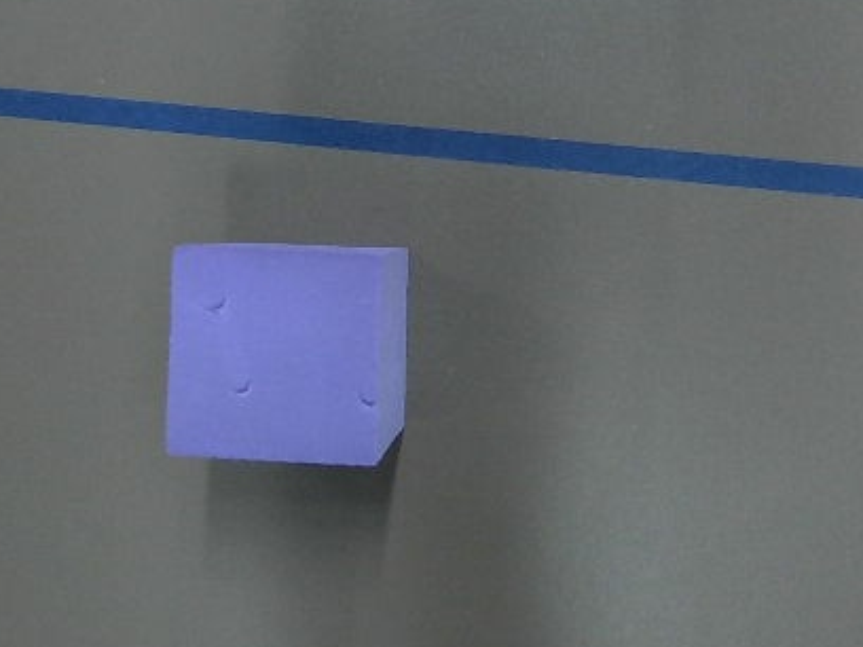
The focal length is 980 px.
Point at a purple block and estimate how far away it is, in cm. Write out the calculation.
Location: (286, 358)
Edges: (284, 460), (291, 247)
Span in pixels = sqrt((291 - 284)^2 + (460 - 247)^2) = 213 px
Real span: about 6.1 cm
Depth = focal length * real span / span in pixels = 980 * 6.1 / 213 = 28.1 cm
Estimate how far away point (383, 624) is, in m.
0.34
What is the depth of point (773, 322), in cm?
32.7
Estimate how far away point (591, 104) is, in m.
0.33
